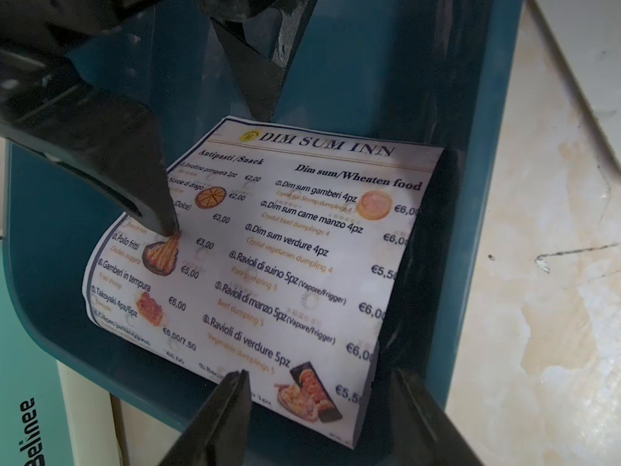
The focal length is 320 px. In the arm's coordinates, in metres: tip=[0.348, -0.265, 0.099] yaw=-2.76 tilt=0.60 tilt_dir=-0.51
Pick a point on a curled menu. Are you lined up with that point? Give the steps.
Curled menu: at (275, 254)
Where the gripper would land if lowered vertically: (327, 377)
Gap right in the picture ≈ -0.027 m
Gap up in the picture ≈ 0.035 m
Picture right, in the arm's axes = (cos(yaw), sin(yaw)) = (cos(-2.76), sin(-2.76)) = (-0.928, -0.372)
Picture up, in the arm's axes = (-sin(yaw), cos(yaw)) = (0.372, -0.928)
Move = gap right · picture right + gap up · picture up = -0.027 · (-0.928, -0.372) + 0.035 · (0.372, -0.928) = (0.038, -0.022) m
Target = tip + move = (0.348, -0.265) + (0.038, -0.022) = (0.386, -0.287) m
Length of the move = √(0.038² + (-0.022)²) = 0.044 m
Lined up (within 0.02 m)? 0.044 ≥ 0.02, so no
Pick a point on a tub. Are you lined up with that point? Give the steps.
Tub: at (55, 244)
Where the gripper would land if lowered vertically: (327, 377)
Gap right in the picture ≈ -0.192 m
Gap up in the picture ≈ 0.031 m
Picture right, in the arm's axes = (cos(yaw), sin(yaw)) = (cos(-2.76), sin(-2.76)) = (-0.928, -0.372)
Picture up, in the arm's axes = (-sin(yaw), cos(yaw)) = (0.372, -0.928)
Move = gap right · picture right + gap up · picture up = -0.192 · (-0.928, -0.372) + 0.031 · (0.372, -0.928) = (0.190, 0.043) m
Target = tip + move = (0.348, -0.265) + (0.190, 0.043) = (0.538, -0.222) m
Length of the move = √(0.190² + 0.043²) = 0.195 m
Lined up (within 0.02 m)? 0.195 ≥ 0.02, so no
